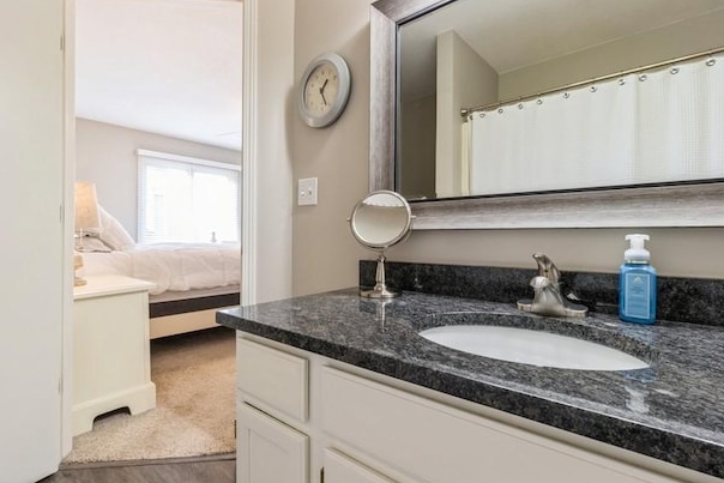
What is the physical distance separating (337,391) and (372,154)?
819mm

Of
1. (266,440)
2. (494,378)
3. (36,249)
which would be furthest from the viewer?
(36,249)

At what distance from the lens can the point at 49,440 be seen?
4.62 ft

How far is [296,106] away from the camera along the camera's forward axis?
5.07 ft

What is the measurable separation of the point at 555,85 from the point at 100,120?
16.4 feet

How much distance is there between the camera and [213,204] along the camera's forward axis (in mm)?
5566

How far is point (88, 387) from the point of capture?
173 cm

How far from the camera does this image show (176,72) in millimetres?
2933

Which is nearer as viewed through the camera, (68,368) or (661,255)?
(661,255)

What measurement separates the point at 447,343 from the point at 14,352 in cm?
152

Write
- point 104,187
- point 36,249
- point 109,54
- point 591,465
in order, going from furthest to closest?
point 104,187 > point 109,54 > point 36,249 > point 591,465

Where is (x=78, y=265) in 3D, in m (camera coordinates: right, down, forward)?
(-1.54, 0.13, 1.95)

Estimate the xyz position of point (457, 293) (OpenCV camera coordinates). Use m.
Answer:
(0.27, 0.15, 1.04)

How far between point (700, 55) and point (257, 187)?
55.0 inches

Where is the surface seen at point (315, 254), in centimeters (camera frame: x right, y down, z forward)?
(-19, 5, 145)

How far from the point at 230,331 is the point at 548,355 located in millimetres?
3235

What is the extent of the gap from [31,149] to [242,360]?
1.24 metres

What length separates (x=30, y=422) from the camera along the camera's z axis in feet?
4.40

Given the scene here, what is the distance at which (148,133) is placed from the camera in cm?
477

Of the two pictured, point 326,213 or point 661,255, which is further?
point 326,213

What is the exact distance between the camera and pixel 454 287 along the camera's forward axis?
104cm

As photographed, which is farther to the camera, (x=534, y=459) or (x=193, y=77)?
(x=193, y=77)

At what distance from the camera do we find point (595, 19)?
2.89 feet
